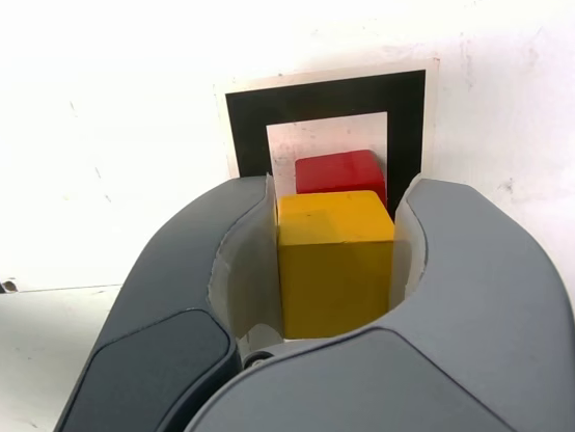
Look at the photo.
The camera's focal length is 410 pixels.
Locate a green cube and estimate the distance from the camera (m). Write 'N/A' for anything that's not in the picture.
N/A
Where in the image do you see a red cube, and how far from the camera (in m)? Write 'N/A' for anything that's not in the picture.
[340, 172], 0.19 m
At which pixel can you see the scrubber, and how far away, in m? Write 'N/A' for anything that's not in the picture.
N/A
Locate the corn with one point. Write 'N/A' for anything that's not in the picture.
N/A
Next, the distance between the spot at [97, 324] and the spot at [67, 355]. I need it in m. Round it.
0.04 m
